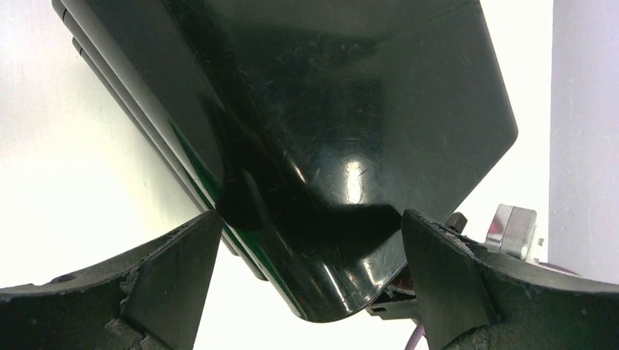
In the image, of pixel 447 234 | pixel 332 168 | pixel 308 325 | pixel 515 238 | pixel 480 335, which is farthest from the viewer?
pixel 308 325

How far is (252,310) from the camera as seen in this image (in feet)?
1.021

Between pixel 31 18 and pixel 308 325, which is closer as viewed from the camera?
pixel 31 18

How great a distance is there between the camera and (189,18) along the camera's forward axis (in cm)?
10.7

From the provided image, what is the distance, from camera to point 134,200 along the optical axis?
253mm

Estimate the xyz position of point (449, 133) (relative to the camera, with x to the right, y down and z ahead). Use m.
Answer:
(0.071, -0.022, 0.165)

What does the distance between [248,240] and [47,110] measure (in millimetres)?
195

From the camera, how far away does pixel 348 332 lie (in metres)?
0.375

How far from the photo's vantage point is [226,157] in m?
0.123

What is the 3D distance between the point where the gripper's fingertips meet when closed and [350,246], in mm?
24

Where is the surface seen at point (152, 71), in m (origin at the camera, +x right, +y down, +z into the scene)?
(-0.060, -0.039, 0.116)

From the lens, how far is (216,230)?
14.1 centimetres

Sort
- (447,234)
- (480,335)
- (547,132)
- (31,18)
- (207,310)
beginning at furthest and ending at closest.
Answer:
(547,132) → (207,310) → (31,18) → (447,234) → (480,335)

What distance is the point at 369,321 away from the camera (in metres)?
0.391

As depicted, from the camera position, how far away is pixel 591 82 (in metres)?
0.596

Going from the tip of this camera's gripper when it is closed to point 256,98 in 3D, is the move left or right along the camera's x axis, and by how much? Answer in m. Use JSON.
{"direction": "left", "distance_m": 0.019}

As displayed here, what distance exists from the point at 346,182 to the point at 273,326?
24.8 centimetres

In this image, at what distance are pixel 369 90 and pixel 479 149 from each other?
82 millimetres

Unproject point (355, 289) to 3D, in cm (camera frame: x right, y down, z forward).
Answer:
(1.8, 5.1, 14.1)

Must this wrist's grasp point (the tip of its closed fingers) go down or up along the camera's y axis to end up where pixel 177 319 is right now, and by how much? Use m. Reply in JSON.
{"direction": "down", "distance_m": 0.027}

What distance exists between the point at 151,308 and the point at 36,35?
24.0cm

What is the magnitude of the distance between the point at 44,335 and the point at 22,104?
23.6cm

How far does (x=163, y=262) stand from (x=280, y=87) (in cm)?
7.3

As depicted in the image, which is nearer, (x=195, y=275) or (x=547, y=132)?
(x=195, y=275)

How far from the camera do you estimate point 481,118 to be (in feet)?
0.586

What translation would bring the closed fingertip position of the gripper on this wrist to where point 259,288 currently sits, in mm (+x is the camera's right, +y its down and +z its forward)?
(-53, 93, 164)
